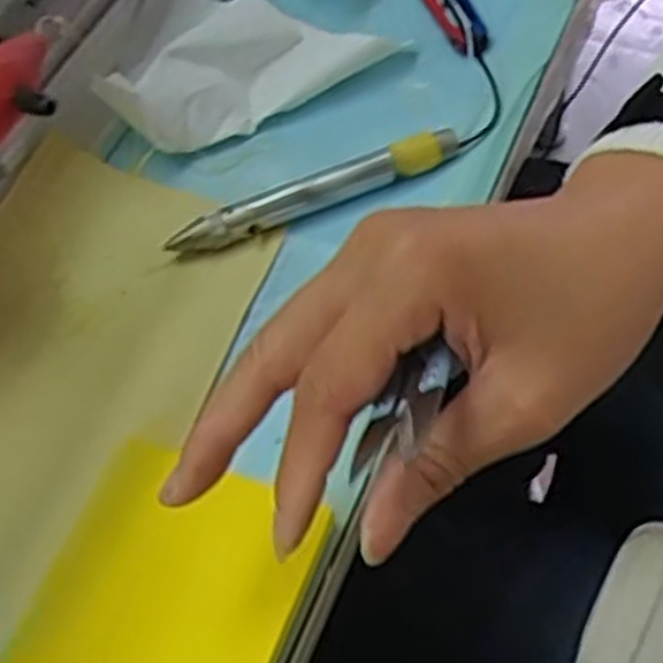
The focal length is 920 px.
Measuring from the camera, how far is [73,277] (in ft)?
1.254

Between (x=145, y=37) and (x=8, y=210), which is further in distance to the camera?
(x=145, y=37)

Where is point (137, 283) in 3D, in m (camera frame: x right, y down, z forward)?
(-0.080, -0.020, 0.382)

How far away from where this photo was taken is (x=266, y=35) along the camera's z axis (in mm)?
422

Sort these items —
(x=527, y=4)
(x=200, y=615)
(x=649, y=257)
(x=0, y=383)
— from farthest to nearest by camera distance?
(x=527, y=4) → (x=0, y=383) → (x=200, y=615) → (x=649, y=257)

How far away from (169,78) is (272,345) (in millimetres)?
200

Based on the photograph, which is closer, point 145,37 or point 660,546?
point 660,546

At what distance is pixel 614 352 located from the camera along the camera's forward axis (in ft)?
0.812

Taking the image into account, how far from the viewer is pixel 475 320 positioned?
233 millimetres

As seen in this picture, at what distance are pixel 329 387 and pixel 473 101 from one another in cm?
21.6

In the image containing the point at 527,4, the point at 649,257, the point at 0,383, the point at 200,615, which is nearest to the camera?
the point at 649,257

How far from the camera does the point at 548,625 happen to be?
0.475 metres

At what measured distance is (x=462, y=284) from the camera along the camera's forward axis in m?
0.229

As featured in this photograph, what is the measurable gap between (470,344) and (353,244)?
42 millimetres

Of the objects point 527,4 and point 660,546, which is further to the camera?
point 527,4

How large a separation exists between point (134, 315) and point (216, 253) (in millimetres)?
42

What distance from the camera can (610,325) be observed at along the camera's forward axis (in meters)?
0.246

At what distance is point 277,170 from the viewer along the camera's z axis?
0.405 m

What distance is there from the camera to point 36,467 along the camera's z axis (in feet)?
1.130

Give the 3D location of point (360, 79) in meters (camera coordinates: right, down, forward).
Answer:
(0.014, -0.118, 0.424)

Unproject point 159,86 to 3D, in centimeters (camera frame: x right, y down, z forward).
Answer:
(-7.6, -10.8, 40.3)

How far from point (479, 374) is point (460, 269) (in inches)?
1.20

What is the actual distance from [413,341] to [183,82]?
0.736 ft
